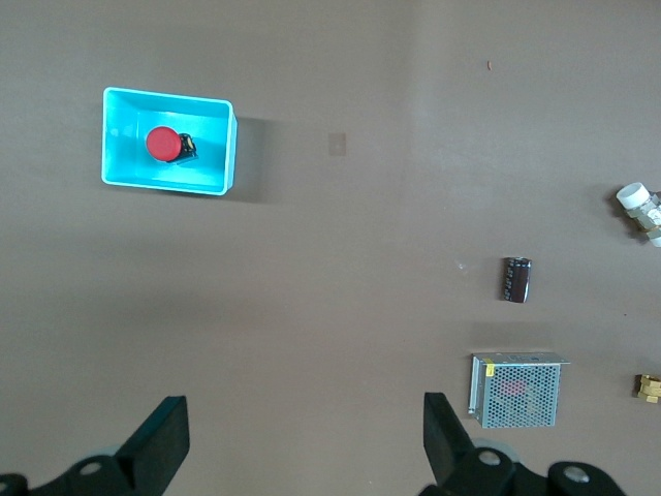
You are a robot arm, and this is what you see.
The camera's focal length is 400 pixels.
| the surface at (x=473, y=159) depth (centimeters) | 55.2 |
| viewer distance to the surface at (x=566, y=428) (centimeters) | 63.1 |
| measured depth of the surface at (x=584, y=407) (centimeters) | 62.7 |
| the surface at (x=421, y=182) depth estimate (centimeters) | 55.3 |
